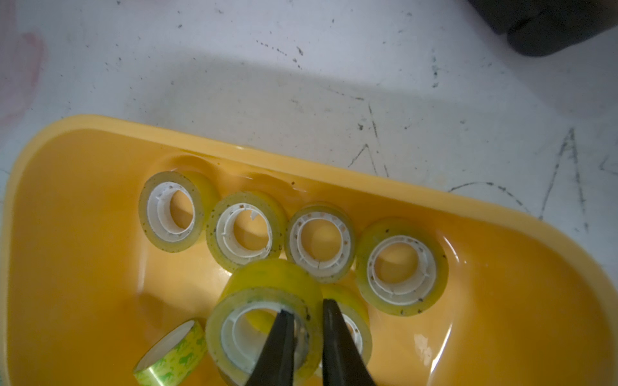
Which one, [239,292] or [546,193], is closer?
[239,292]

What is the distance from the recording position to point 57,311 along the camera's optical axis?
0.416 feet

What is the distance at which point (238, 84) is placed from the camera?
0.14 metres

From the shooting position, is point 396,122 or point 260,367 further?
point 396,122

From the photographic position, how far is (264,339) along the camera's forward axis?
0.10 metres

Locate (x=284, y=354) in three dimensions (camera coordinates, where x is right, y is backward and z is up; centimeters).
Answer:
(-0.6, -6.5, -4.6)

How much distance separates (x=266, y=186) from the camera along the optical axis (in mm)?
140

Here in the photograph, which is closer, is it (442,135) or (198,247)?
(442,135)

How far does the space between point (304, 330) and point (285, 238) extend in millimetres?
54

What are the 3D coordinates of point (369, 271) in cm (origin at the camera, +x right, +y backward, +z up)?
(3.5, -12.0, -4.2)

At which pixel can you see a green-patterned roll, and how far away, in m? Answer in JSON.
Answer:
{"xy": [170, 357], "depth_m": 0.128}

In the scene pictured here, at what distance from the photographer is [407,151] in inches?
5.17

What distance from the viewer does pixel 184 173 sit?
5.44 inches

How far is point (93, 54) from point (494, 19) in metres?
0.26

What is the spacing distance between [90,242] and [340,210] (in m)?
0.16

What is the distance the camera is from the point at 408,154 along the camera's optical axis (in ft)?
0.43

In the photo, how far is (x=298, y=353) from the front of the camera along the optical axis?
0.272ft

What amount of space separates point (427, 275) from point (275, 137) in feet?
0.39
